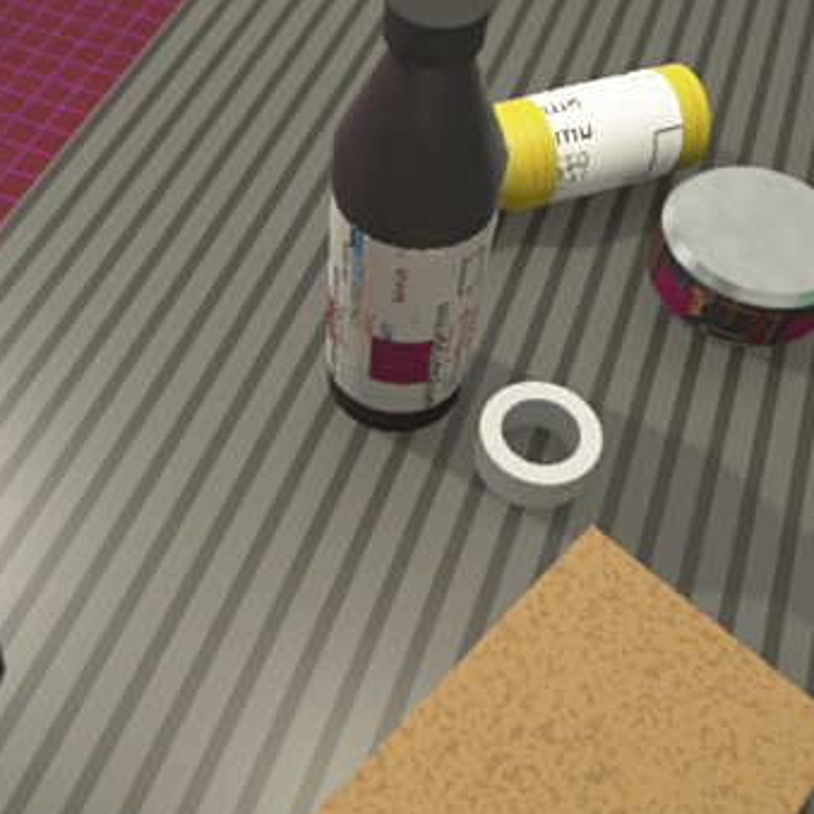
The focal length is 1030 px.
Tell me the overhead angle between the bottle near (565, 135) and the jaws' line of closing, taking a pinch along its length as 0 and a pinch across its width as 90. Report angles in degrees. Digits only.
20
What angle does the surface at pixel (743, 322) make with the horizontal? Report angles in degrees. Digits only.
90
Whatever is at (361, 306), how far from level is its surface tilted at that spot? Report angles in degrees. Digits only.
90
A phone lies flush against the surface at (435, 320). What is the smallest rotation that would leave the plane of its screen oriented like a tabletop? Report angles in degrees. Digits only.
90
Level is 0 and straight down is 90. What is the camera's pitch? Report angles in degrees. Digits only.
55
